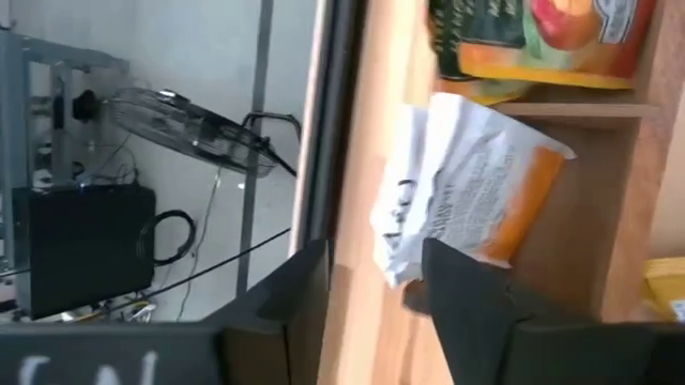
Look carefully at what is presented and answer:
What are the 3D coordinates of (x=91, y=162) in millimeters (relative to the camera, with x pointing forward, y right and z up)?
(2274, -1684, 223)

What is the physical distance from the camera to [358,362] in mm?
232

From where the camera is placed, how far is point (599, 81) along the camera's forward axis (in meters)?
0.12

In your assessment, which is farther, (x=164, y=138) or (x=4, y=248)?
(x=4, y=248)

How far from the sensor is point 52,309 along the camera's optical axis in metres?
1.61

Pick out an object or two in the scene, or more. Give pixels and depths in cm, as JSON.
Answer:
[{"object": "tray", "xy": [627, 214], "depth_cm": 11.0}]

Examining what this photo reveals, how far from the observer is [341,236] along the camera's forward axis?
0.23 meters

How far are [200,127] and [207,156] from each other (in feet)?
0.47

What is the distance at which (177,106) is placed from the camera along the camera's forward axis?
105.3 centimetres

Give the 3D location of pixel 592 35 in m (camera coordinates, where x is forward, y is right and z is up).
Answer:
(0.123, 0.089, 0.057)

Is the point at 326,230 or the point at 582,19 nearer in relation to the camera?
the point at 582,19

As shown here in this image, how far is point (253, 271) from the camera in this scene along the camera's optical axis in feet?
5.03

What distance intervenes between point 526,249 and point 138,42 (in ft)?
7.87

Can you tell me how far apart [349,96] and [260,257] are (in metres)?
1.37

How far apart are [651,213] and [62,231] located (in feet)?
6.73

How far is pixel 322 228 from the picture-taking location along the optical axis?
0.750ft

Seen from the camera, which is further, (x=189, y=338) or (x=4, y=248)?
(x=4, y=248)

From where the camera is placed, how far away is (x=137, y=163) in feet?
6.66
